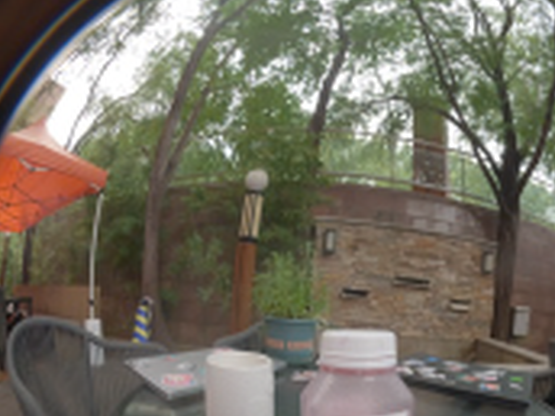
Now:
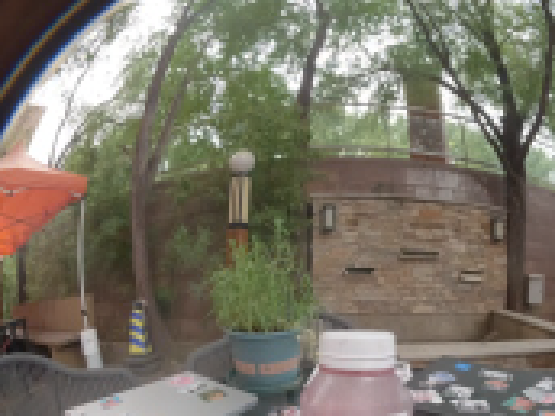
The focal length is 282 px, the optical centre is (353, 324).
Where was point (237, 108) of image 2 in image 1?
[252, 123]
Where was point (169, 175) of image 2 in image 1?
[184, 182]
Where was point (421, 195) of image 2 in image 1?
[418, 225]
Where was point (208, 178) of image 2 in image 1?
[221, 191]
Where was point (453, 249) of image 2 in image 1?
[444, 279]
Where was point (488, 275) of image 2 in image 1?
[476, 305]
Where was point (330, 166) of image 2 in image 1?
[336, 191]
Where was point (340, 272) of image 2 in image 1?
[337, 293]
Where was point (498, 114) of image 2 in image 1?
[499, 150]
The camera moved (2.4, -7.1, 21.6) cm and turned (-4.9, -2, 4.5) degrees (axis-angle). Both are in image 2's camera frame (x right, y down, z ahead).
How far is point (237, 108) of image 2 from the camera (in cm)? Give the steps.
Match in image 1: (252, 123)
Lens distortion: too large to triangulate
Depth ~ 230.0 cm
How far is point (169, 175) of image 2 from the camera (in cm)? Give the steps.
Match in image 1: (184, 182)
Lens distortion: too large to triangulate
Depth ~ 247.6 cm
